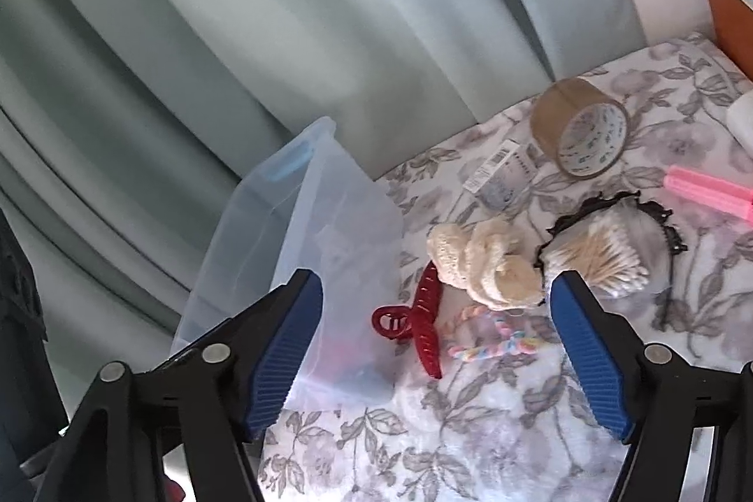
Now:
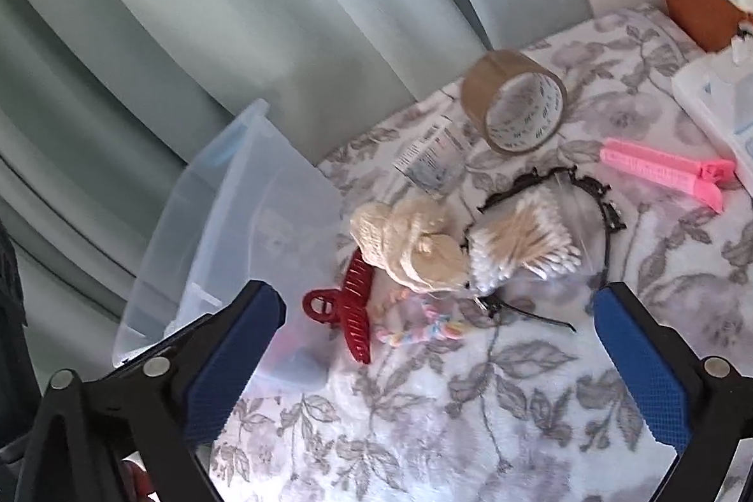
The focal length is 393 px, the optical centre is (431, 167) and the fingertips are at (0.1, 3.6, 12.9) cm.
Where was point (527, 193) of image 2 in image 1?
[598, 217]
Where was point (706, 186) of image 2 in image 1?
out of view
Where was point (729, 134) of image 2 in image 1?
out of view
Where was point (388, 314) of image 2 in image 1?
[458, 330]
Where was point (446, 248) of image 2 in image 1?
[519, 267]
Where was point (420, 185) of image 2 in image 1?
[488, 206]
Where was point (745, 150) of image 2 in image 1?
out of view
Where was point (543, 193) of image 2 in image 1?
[612, 216]
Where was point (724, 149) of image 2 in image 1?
out of view
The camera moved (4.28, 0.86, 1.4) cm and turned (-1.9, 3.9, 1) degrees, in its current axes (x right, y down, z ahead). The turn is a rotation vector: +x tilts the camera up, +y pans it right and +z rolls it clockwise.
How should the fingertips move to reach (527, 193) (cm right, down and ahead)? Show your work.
Match in image 1: (598, 217)
Lens distortion: too large to triangulate
Depth ≈ 29.6 cm
Right of the camera ≈ 7.4 cm
Down from the camera ≈ 2.0 cm
Offset = (right, down, depth) - fingertips = (7.4, 2.0, 29.6) - (0.1, 3.6, 12.9) = (7.3, -1.6, 16.7) cm
Would closing now pinch that exact spot? no
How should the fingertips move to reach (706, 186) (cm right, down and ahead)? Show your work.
Match in image 1: out of view, so can't triangulate
Depth ≈ 21.1 cm
Right of the camera ≈ 18.0 cm
Down from the camera ≈ 1.3 cm
Offset = (right, down, depth) - fingertips = (18.0, 1.3, 21.1) - (0.1, 3.6, 12.9) = (17.9, -2.3, 8.2) cm
Would closing now pinch that exact spot? no
